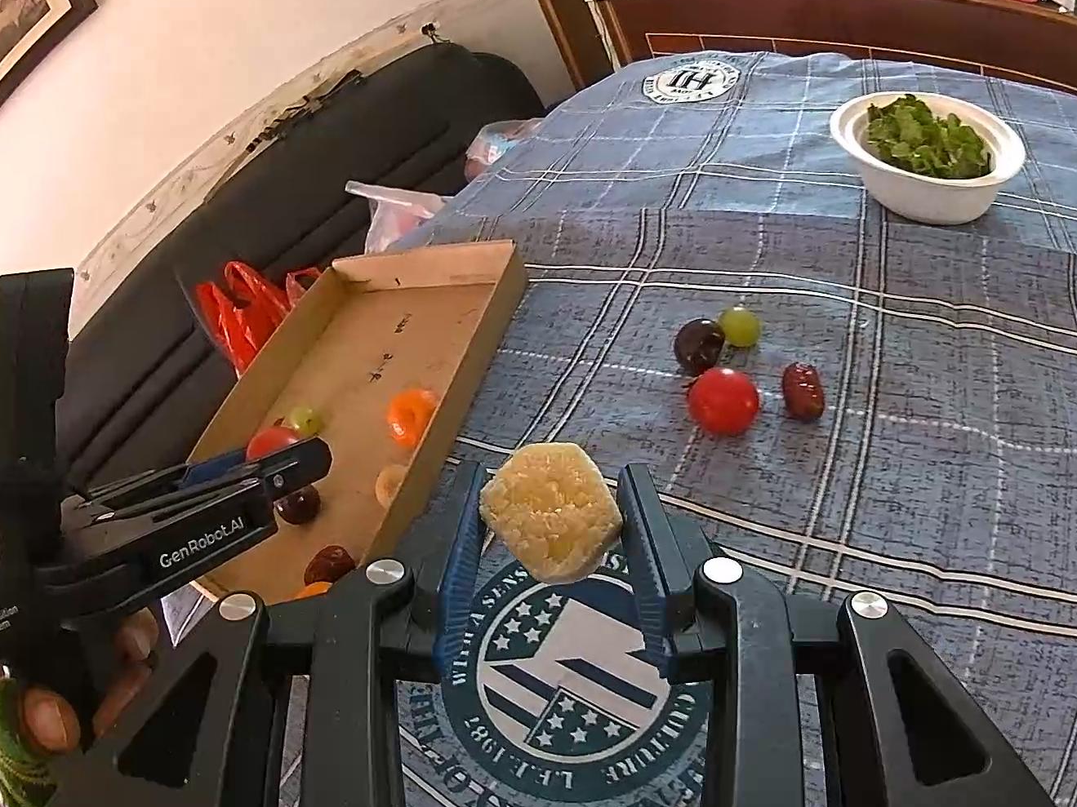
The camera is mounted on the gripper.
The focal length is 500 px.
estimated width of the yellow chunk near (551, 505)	3.1 cm
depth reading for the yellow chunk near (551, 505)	10.4 cm
